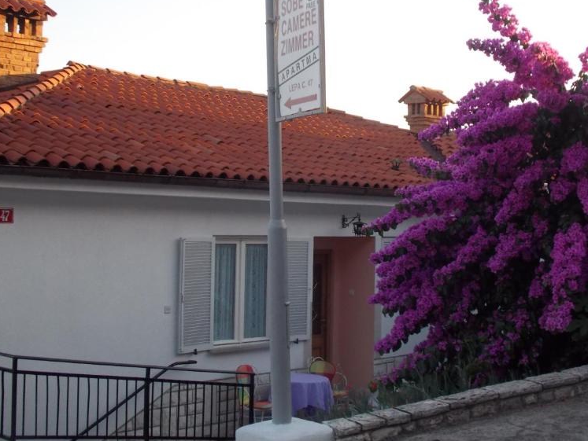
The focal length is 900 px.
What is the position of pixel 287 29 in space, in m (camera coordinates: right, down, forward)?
(-0.04, -1.31, 6.11)

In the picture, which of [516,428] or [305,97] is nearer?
[305,97]

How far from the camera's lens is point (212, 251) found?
451 inches

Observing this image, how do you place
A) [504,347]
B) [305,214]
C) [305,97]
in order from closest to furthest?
[305,97]
[504,347]
[305,214]

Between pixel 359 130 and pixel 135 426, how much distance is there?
28.8ft

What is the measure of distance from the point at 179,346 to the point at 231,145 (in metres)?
3.31

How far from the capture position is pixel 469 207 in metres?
9.10

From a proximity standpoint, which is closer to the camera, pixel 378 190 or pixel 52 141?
pixel 52 141

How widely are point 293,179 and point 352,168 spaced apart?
1984 millimetres

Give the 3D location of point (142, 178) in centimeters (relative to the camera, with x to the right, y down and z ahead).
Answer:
(-174, -48, 1037)

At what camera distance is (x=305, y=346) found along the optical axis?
1275 cm

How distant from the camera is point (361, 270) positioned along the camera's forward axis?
13898 mm

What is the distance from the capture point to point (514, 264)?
29.0 feet

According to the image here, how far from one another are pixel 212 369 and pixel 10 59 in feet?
21.1

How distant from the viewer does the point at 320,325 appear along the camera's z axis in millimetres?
14331

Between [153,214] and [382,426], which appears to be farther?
[153,214]

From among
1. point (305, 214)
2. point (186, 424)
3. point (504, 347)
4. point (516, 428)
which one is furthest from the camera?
point (305, 214)

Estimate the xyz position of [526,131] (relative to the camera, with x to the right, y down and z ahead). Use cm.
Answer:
(223, -85, 850)

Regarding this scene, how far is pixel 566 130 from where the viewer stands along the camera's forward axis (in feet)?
28.2

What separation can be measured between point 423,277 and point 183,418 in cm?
370

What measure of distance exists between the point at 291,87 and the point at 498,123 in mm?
2951

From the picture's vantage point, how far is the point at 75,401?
10.1 metres

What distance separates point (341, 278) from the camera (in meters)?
14.3
